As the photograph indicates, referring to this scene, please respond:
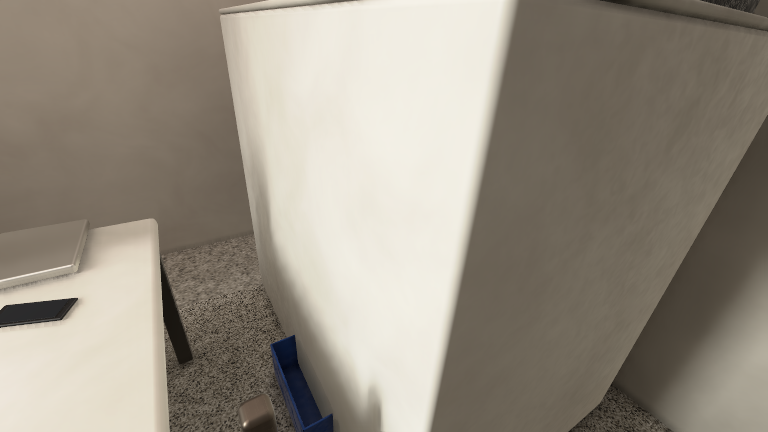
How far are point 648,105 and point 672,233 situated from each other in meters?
0.58

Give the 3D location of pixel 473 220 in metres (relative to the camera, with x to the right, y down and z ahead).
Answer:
(0.107, 0.005, 0.398)

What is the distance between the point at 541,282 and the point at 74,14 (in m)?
2.32

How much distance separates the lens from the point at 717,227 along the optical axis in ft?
3.77

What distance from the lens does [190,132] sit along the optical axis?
2.08 metres

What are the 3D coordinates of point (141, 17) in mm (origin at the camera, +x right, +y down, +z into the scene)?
(-1263, -1034, 1738)

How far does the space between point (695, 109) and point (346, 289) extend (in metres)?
0.78

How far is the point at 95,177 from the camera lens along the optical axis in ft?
6.31

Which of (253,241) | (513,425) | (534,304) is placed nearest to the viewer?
(534,304)

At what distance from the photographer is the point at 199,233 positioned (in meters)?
2.37

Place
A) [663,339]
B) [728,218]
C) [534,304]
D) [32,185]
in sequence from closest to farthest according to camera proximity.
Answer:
1. [534,304]
2. [728,218]
3. [663,339]
4. [32,185]

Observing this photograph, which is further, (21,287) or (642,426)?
(642,426)

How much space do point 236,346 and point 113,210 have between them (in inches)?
47.30

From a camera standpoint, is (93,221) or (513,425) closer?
(513,425)

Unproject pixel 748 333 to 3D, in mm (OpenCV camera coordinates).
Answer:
(1243, 401, 1138)

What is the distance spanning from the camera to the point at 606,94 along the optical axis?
432 mm

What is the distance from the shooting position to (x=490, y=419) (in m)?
0.76

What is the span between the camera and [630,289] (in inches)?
36.14

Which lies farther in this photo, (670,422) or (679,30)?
(670,422)

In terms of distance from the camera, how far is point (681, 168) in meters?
0.71

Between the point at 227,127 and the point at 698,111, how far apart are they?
2.27 meters

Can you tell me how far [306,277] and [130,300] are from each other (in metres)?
0.47

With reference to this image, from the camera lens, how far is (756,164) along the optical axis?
1039 millimetres
